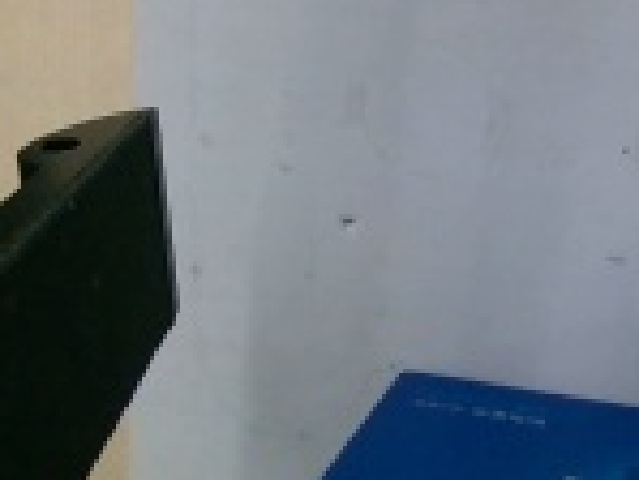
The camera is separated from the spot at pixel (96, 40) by 0.393 metres.
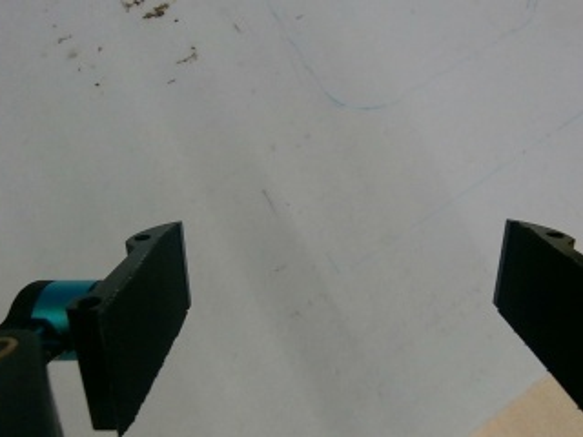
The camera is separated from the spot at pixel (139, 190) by 0.229 metres.
